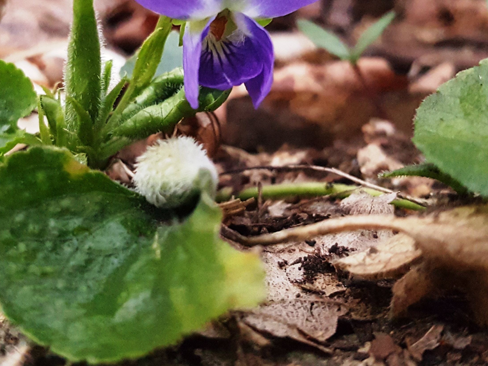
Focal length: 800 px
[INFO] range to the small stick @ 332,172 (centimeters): 9
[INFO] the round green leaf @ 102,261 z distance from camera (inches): 3
